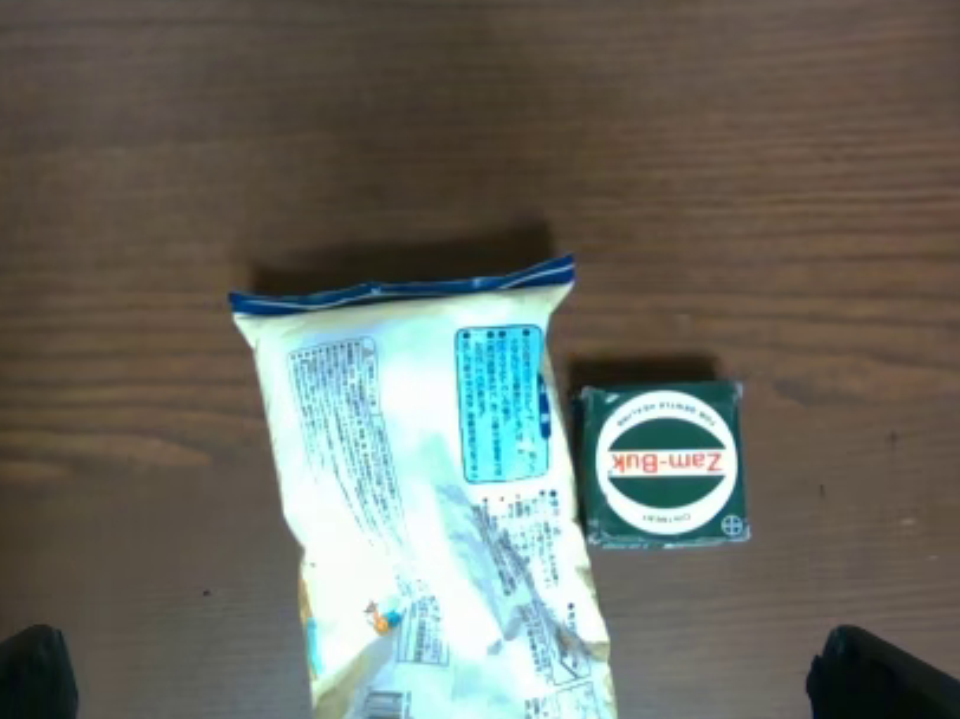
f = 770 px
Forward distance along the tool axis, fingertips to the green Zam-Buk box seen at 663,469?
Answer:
185 mm
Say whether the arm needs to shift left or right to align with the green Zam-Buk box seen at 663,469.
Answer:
Right
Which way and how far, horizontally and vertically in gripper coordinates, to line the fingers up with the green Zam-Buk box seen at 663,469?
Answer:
88 mm to the right and 83 mm down
